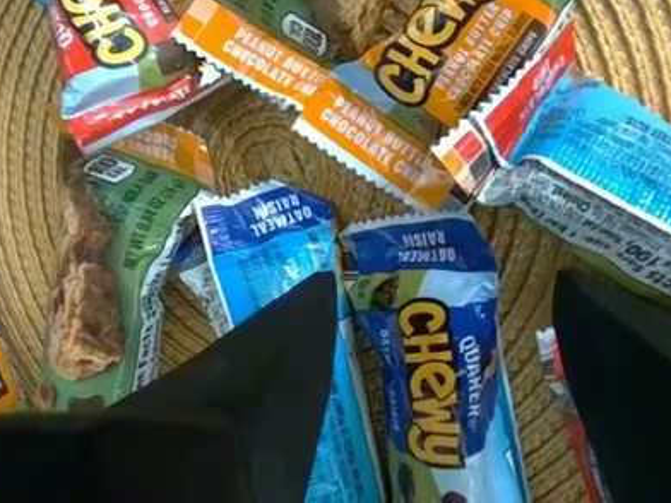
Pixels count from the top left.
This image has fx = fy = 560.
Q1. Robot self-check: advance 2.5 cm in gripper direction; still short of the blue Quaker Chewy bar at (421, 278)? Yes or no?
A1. No

